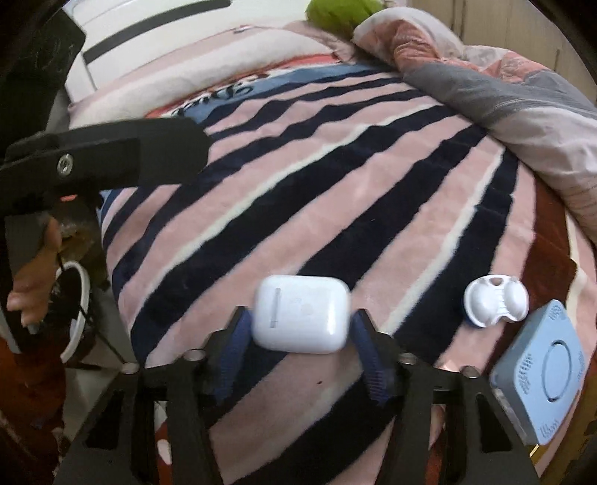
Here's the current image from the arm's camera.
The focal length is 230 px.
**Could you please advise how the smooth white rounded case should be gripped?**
Gently, by its opposite sides

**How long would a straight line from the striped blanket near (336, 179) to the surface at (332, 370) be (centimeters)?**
14.1 cm

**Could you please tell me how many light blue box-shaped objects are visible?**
One

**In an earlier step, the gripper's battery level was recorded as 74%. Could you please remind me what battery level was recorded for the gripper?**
74%

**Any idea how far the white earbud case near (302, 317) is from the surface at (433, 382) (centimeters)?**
6.9 cm

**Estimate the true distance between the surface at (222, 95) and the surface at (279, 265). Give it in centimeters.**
33.9 cm

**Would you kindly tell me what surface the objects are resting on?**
A striped blanket

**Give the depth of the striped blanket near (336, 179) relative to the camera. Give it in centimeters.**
17.9 cm

